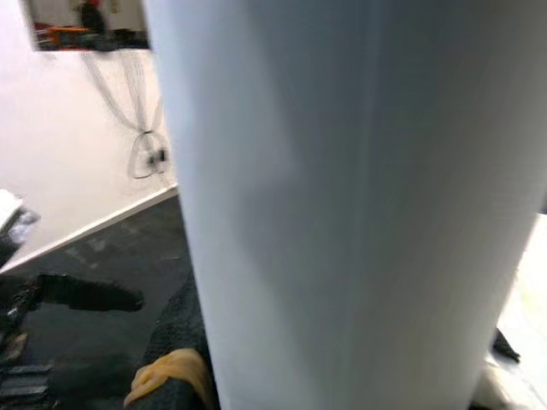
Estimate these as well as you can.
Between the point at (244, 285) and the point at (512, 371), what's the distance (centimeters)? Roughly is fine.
5
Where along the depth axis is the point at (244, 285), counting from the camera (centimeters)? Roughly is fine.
6
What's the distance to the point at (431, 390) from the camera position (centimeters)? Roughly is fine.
6
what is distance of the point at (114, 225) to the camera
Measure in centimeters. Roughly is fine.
51
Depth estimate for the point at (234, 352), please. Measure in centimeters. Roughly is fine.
7
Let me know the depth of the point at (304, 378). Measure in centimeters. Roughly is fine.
6
